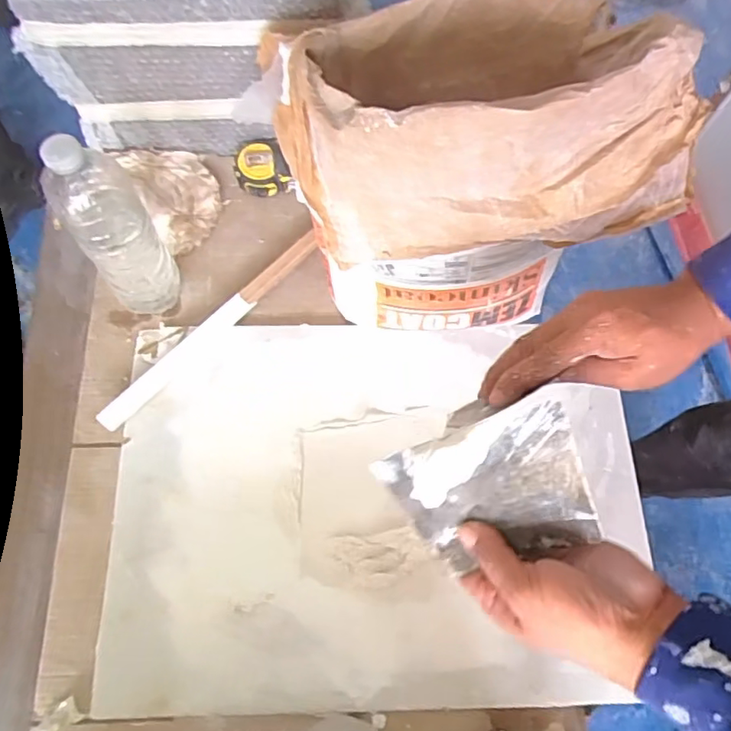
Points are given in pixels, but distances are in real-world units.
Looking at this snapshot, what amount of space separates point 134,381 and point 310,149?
0.339m

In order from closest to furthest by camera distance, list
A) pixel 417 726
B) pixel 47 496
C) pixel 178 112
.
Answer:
pixel 417 726, pixel 47 496, pixel 178 112

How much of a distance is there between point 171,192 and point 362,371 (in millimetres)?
351

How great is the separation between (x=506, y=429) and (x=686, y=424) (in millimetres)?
513

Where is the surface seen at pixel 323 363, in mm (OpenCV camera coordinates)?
(-49, -2, 685)

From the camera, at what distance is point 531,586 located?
34.1 cm

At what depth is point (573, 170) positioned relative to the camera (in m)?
0.443

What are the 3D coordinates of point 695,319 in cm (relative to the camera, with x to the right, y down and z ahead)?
(22.5, -3.2, 39.7)

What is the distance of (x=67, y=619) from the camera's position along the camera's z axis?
0.586 metres

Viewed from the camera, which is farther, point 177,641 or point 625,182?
point 177,641

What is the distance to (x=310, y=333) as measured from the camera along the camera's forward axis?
0.698 metres

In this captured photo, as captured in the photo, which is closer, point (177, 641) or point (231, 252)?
point (177, 641)

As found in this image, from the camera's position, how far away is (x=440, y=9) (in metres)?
0.510

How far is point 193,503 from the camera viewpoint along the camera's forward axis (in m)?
0.629

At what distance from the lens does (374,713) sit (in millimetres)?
556

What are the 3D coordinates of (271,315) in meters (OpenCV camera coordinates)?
(-0.116, -0.061, 0.712)

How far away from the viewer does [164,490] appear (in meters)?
0.629

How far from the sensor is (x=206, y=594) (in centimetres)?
58.9

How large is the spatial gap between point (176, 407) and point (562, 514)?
0.448 m

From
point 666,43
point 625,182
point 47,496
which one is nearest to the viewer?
point 666,43

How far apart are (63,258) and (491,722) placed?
0.714 meters

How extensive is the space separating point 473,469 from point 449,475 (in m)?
0.016

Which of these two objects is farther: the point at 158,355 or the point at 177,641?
the point at 158,355
